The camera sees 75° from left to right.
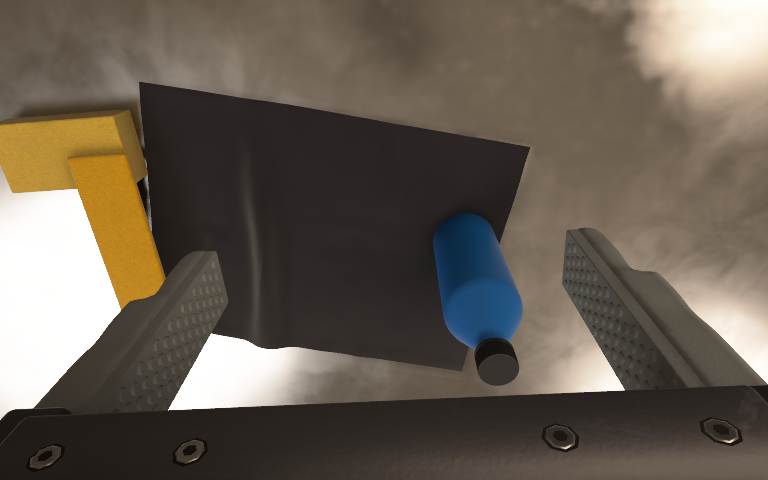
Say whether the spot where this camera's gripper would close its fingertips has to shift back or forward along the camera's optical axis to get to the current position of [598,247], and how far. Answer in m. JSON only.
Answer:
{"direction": "back", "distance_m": 0.021}

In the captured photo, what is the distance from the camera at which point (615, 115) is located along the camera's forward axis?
50.0 centimetres

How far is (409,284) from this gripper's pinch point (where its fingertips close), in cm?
42.9

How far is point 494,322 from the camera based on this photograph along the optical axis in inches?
15.43

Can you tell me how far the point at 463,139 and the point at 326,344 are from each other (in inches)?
11.89

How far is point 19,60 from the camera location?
492mm

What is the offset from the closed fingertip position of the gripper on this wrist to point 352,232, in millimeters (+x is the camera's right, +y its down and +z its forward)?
(-37, -17, 398)

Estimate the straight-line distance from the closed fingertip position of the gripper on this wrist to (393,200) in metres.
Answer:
0.38

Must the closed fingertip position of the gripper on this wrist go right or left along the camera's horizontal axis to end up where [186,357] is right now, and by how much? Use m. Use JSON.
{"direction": "left", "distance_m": 0.056}

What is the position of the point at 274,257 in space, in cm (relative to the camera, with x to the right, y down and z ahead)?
(-12.4, 2.0, 57.0)

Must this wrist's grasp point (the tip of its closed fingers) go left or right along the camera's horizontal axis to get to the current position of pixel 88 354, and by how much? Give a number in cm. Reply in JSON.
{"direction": "left", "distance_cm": 6.9}

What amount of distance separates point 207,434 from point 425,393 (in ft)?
2.03

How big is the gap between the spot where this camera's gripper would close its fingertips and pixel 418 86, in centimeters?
36.7

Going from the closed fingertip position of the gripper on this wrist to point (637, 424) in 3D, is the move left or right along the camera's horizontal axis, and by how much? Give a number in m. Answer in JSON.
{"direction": "right", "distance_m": 0.032}

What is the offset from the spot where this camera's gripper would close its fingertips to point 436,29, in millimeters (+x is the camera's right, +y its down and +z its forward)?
(47, -206, 307)

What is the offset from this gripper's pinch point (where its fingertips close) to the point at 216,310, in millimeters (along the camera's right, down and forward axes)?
(-54, 13, -6)

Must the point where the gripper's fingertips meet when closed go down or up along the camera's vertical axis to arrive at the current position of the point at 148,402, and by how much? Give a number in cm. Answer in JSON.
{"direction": "down", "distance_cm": 2.9}

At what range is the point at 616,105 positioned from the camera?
496mm

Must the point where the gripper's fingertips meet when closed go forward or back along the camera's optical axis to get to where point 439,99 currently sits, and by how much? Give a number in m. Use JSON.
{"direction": "forward", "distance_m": 0.334}

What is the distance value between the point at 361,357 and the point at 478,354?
0.29 m
